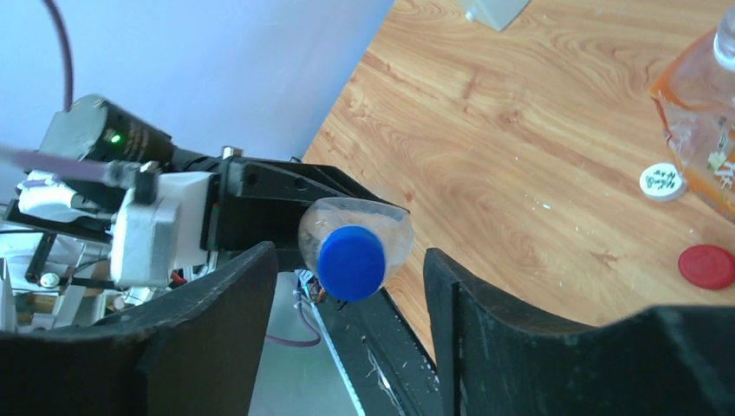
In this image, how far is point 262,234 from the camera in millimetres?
251

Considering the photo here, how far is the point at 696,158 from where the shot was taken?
0.25 meters

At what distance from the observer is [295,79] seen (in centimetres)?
75.0

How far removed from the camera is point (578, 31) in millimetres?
406

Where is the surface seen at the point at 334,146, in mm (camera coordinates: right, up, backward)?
(-58, 118, -734)

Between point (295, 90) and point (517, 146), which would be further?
point (295, 90)

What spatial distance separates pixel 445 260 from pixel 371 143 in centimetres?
53.6

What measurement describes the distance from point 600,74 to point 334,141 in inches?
18.55

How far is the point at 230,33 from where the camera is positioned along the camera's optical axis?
26.21 inches

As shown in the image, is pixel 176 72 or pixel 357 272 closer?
pixel 357 272

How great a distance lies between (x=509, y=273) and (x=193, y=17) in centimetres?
64.0

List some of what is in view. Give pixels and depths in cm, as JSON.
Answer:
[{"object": "loose white cap", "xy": [662, 181], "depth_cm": 29.9}, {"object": "loose red cap", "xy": [706, 265], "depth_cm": 26.5}]

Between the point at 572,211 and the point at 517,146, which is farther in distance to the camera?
the point at 517,146

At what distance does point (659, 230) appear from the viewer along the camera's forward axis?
0.30 m

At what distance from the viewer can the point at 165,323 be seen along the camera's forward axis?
72mm

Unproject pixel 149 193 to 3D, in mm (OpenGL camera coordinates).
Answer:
(-105, 6, -181)

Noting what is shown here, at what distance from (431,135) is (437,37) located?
176 mm

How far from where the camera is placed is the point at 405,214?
0.24 meters
